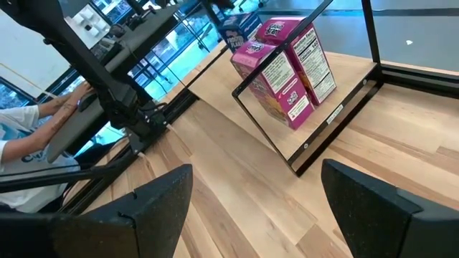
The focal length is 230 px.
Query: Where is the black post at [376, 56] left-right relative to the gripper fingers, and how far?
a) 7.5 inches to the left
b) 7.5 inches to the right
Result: b
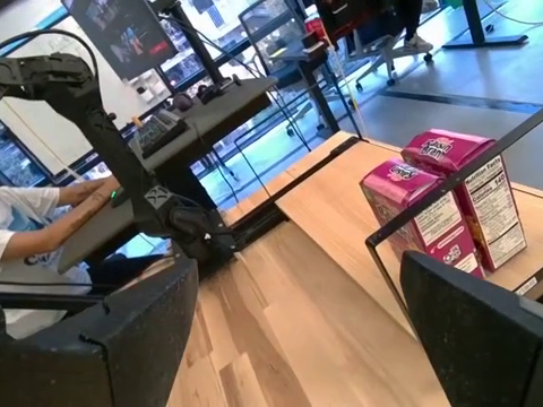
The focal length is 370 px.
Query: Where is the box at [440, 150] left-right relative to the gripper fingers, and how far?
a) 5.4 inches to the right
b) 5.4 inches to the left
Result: a
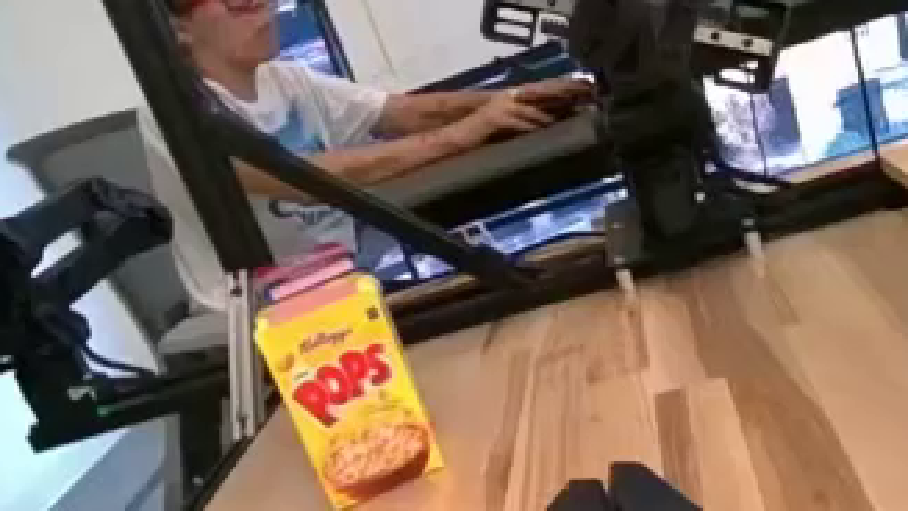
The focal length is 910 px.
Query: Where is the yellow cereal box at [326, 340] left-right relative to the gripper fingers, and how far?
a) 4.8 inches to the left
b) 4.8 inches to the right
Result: a
